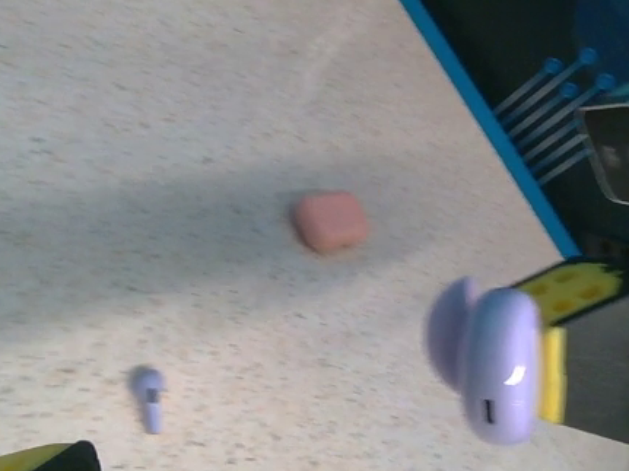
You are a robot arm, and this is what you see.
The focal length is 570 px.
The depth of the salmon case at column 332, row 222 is 42 cm.
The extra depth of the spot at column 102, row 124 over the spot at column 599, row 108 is 18 cm.
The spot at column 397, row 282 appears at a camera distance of 46 cm.
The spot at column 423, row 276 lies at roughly 49 cm from the camera.
